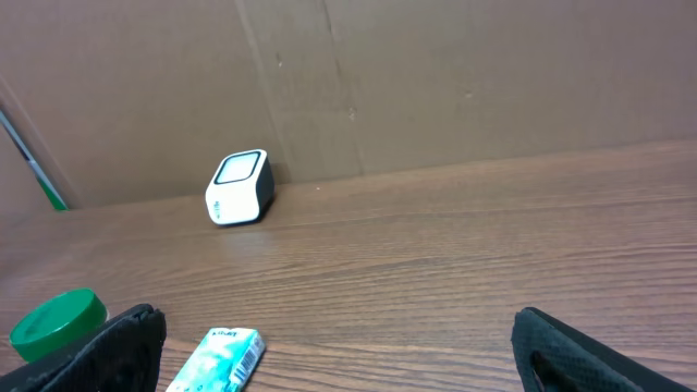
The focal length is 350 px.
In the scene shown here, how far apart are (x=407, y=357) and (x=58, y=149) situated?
94.6 cm

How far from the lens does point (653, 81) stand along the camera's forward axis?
1.635 ft

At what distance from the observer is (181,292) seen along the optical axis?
17.89 inches

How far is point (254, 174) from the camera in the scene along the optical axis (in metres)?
0.583

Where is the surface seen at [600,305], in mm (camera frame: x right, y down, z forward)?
(217, 94, 297)

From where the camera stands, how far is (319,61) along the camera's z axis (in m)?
0.589

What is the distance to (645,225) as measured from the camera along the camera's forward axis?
0.371 meters

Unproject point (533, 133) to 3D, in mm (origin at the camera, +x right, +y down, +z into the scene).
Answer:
(303, -99, 568)

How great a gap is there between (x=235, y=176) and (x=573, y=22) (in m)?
0.552

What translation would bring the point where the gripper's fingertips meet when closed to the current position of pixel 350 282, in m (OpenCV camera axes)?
(0.006, 0.064, 0.303)

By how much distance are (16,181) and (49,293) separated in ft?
1.970

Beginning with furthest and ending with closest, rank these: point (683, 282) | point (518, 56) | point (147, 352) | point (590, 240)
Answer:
point (518, 56) > point (590, 240) > point (683, 282) > point (147, 352)

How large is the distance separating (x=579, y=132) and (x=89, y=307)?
676mm

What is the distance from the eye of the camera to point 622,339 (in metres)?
0.266

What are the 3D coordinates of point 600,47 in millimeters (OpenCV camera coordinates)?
(360, -208, 493)

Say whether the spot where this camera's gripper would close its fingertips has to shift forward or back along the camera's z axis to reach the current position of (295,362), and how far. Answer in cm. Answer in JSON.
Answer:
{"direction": "forward", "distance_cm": 22.0}

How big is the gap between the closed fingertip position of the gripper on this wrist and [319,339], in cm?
26.1

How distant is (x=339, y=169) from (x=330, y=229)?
0.625ft

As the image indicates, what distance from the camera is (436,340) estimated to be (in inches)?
11.94

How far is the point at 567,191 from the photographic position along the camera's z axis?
18.24 inches

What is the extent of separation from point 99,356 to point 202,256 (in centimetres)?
49.0

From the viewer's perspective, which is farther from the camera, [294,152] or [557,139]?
[294,152]

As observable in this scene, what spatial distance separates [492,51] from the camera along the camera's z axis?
526 mm

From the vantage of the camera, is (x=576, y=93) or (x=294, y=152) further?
(x=294, y=152)

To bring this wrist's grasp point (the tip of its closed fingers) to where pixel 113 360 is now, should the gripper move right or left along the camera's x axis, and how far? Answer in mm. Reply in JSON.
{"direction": "left", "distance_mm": 47}

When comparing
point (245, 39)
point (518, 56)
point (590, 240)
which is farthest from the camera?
point (245, 39)

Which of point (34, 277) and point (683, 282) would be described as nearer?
point (683, 282)
